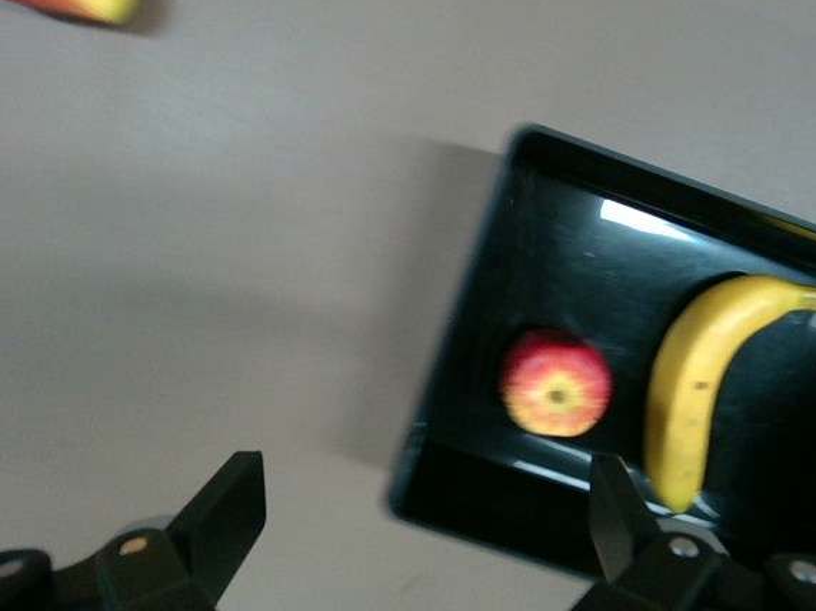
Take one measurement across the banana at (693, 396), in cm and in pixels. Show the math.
Physical span ≈ 16.1 cm
Edge pixels: (644, 466), (778, 278)
Span in the image = √((778 - 644)² + (466 - 278)²) = 231 px
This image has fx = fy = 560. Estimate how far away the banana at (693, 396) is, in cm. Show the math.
Depth = focal length · physical span / span in the image = 560 · 16.1 / 231 = 39.0 cm
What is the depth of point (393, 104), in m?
0.388
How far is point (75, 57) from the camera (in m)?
0.387
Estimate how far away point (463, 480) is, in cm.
39.1
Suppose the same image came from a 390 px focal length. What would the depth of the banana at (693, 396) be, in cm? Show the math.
Depth = focal length · physical span / span in the image = 390 · 16.1 / 231 = 27.2 cm
